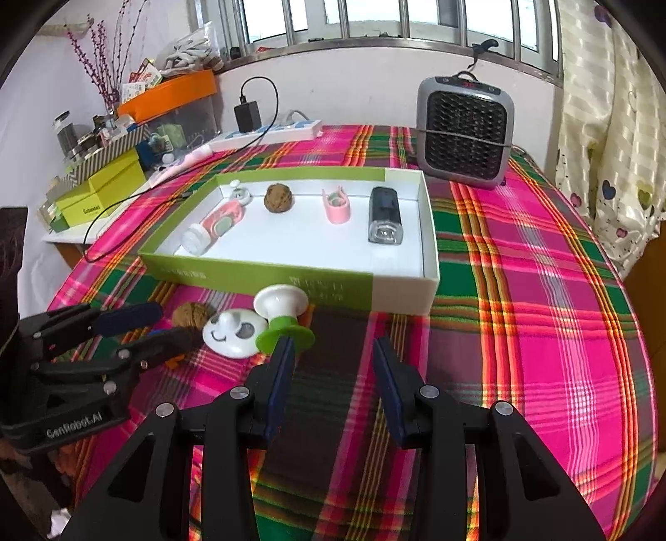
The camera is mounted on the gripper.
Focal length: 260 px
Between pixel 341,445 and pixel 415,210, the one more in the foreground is pixel 341,445.
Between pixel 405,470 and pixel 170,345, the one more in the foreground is pixel 405,470.
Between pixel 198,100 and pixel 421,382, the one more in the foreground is pixel 421,382.
